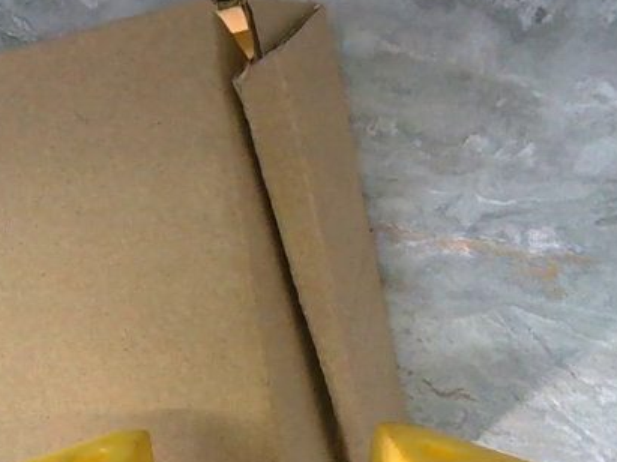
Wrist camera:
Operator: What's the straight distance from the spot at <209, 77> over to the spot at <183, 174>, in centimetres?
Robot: I get 1.8 centimetres.
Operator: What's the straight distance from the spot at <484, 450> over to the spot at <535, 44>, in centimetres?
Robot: I get 9.1 centimetres.
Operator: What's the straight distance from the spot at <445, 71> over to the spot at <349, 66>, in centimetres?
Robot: I get 2.2 centimetres.
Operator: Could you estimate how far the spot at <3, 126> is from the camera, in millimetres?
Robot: It's about 109 millimetres away.
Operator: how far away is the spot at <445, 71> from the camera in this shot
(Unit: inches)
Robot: Approximately 5.4 inches.
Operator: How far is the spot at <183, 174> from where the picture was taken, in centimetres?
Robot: Around 10.1 centimetres.
